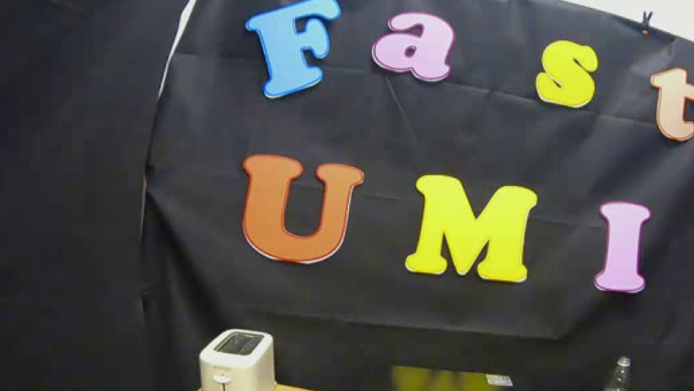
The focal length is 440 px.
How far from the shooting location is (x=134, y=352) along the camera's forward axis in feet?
3.169

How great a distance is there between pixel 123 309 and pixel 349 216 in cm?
64.9

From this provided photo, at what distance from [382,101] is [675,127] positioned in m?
0.843

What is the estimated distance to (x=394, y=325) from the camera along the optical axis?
1025 mm

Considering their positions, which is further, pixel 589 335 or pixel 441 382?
pixel 589 335

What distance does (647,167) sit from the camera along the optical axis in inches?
38.35

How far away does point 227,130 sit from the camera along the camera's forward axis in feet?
3.667

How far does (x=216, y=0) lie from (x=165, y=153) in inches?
21.38

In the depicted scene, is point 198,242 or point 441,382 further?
point 198,242

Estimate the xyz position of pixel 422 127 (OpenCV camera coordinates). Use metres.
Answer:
(0.188, -0.202, 1.092)

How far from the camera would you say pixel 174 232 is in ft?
3.460

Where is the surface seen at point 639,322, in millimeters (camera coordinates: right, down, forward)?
(772, 376, 907)

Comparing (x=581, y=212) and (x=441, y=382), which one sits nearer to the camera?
(x=441, y=382)

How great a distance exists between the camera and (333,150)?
1112 mm

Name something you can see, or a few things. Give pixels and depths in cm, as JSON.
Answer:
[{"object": "bottle", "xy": [615, 386], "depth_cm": 71.9}, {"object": "white toaster", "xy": [235, 374], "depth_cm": 74.0}]

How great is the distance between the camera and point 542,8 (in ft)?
3.546

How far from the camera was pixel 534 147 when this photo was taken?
3.426 feet

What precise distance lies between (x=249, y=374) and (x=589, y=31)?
4.398ft
